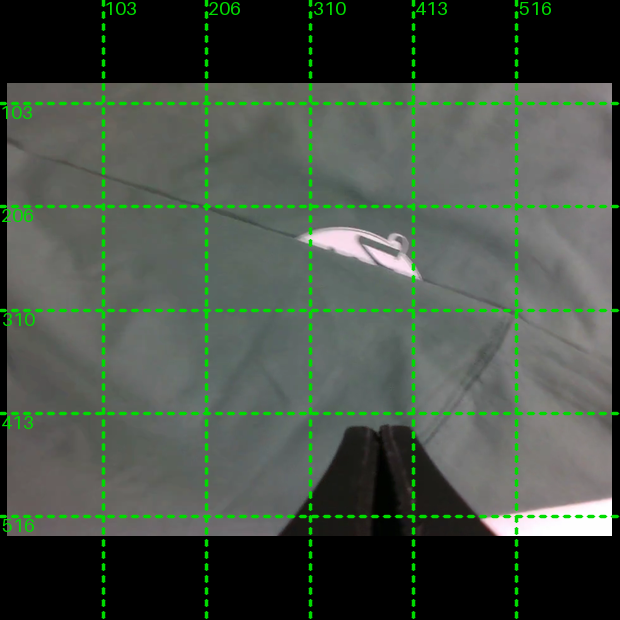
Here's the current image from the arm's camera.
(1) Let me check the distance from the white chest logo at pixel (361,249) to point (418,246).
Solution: approx. 2.6 cm
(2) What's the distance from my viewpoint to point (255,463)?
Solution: approx. 25.5 cm
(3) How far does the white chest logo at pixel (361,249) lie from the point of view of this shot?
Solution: approx. 26.1 cm
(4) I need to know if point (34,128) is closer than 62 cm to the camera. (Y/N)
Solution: Y
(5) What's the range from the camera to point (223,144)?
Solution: approx. 26.9 cm
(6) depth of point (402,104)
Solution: approx. 26.7 cm
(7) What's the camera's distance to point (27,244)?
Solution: approx. 26.7 cm
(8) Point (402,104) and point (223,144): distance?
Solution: approx. 8.5 cm
